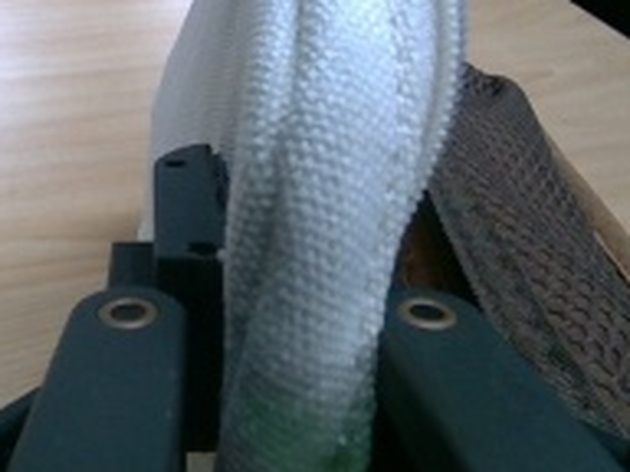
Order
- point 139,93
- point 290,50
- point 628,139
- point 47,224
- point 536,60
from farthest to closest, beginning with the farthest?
1. point 536,60
2. point 628,139
3. point 139,93
4. point 47,224
5. point 290,50

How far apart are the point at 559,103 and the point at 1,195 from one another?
37.7 cm

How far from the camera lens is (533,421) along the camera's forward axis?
0.066m

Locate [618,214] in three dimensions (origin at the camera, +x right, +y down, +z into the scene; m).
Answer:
(0.161, -0.012, 0.418)

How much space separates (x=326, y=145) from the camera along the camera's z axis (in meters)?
0.078

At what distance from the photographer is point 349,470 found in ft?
0.266

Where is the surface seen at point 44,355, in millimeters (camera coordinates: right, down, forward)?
(-87, 39, 220)

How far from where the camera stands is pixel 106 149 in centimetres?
30.4

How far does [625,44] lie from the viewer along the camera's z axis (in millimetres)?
636

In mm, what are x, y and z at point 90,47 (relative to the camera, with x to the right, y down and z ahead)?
(-118, -99, 357)

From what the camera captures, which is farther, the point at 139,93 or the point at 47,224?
the point at 139,93

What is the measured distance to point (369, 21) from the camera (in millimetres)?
83

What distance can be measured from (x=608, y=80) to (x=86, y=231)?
0.440 meters

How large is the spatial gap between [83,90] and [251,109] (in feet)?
0.905

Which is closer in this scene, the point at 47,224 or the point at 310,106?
the point at 310,106

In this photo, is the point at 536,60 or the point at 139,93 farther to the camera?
the point at 536,60

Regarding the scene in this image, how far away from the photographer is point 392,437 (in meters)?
0.078

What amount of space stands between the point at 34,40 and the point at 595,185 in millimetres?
320

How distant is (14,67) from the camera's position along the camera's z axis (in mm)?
324

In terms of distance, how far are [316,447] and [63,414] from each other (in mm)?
31

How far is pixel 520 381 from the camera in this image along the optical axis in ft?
0.237

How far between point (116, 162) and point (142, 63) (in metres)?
0.088

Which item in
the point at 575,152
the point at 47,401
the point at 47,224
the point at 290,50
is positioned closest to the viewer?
the point at 47,401
